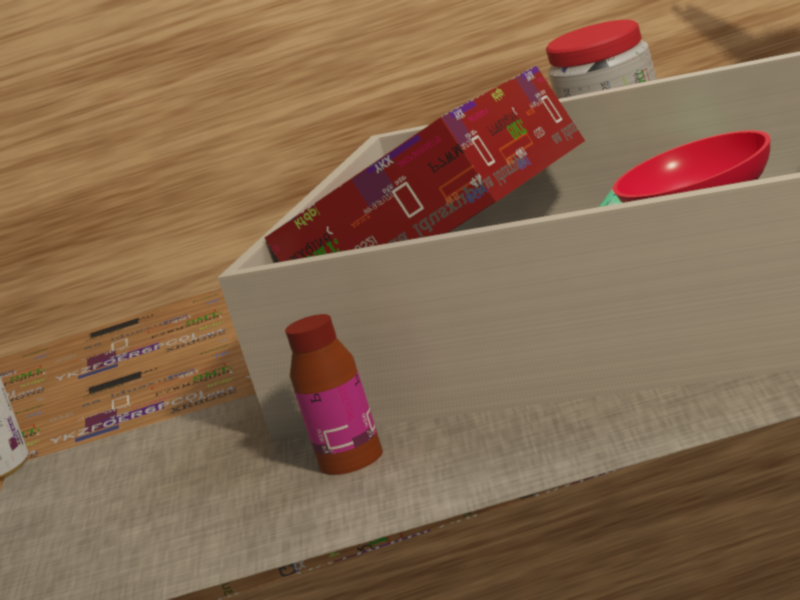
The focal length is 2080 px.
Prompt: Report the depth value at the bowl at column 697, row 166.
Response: Approximately 1.39 meters.

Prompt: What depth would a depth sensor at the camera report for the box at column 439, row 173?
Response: Roughly 1.36 meters.

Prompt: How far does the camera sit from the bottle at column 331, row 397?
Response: 1.30 meters or so.

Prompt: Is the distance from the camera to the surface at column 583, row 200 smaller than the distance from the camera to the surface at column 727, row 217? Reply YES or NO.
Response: NO.

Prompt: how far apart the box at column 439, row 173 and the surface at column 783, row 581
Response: Estimated: 0.88 meters.

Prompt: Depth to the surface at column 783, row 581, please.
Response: Depth: 2.07 meters.

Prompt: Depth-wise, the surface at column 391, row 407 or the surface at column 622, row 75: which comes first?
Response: The surface at column 391, row 407, it seems.

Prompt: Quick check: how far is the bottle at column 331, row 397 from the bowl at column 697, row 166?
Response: Close to 0.30 meters.

